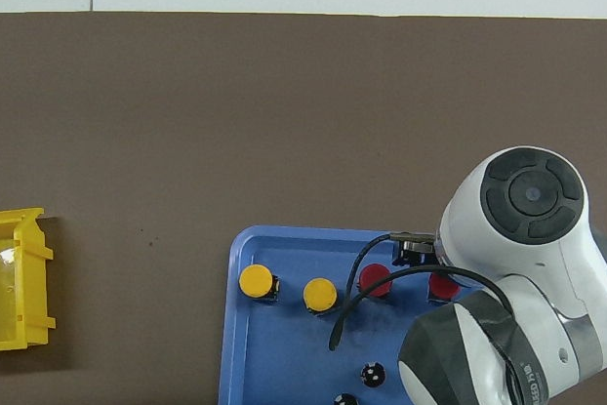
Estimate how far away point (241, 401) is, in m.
0.836
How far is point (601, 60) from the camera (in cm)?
89.1
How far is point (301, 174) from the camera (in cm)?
87.9
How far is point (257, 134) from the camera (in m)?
0.884
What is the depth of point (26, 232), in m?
0.813
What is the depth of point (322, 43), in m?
0.891
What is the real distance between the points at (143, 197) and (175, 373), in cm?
23.4
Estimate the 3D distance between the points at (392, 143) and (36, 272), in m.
0.479
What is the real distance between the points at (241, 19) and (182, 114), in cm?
15.1
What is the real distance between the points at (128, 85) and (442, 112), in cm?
41.9
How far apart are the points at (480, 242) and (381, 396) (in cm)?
41.4
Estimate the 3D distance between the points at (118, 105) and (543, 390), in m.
0.693
